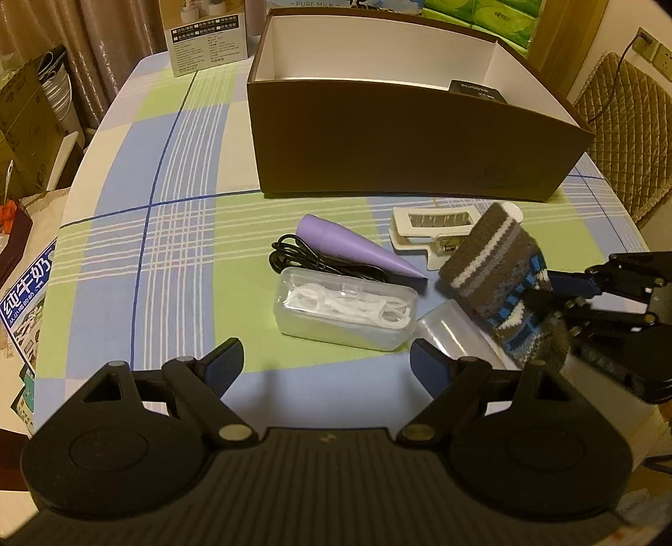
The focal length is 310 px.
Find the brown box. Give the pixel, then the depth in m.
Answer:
[412,143], 0.240 m

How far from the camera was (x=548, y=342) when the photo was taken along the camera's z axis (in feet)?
0.62

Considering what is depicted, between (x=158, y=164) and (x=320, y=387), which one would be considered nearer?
(x=320, y=387)

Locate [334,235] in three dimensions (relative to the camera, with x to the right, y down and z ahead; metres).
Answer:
(0.004, -0.025, 0.238)

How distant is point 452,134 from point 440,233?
0.09 meters

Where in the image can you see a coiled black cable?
(303, 261)

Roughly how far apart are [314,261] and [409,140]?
0.414 feet

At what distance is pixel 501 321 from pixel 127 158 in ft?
1.40

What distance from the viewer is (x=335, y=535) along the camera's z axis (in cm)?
3.5

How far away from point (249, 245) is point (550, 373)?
0.24 meters

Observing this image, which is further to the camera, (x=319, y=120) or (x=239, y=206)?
(x=239, y=206)

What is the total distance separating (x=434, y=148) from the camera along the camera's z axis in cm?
24.6

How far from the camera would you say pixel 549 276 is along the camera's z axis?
203 mm

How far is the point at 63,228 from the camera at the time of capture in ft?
0.84

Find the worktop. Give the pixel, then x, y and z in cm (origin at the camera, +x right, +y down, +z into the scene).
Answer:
(168, 235), at (-14.7, -3.0, 26.1)

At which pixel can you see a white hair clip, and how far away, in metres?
(433, 233), 0.246 metres

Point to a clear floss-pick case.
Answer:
[347,313]

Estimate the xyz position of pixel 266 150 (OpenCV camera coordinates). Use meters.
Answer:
(-0.050, -0.095, 0.238)

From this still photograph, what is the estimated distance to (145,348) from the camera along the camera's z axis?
8.20 inches

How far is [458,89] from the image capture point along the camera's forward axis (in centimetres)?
34.5

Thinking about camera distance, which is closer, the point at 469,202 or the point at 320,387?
the point at 320,387

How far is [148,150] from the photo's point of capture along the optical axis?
1.035 feet
